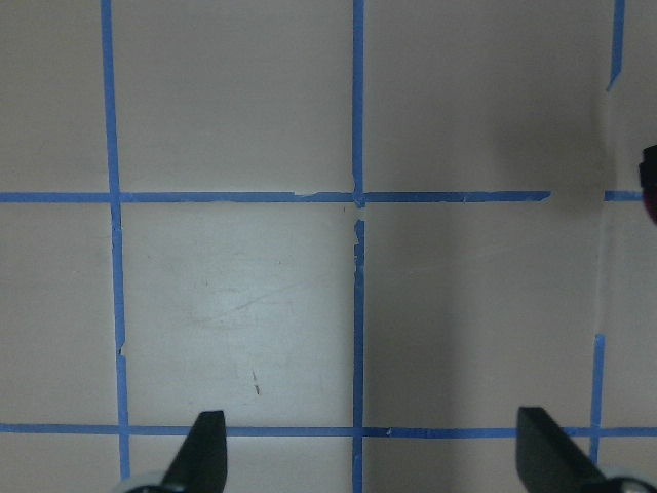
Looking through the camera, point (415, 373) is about 47.5 cm away.
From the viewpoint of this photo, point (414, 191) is 45.7 cm away.
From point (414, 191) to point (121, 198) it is 28.4 cm.
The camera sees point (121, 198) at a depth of 46.3 cm.
